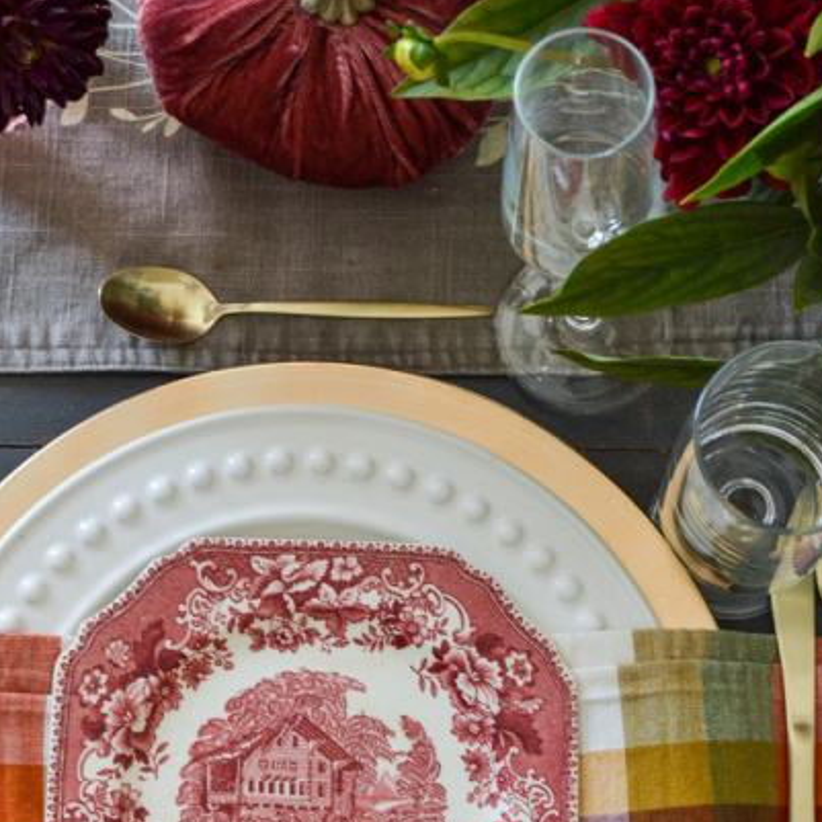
I'm curious how long the gold spoon @ (199, 306) is.
Answer: 6.5 inches end to end.
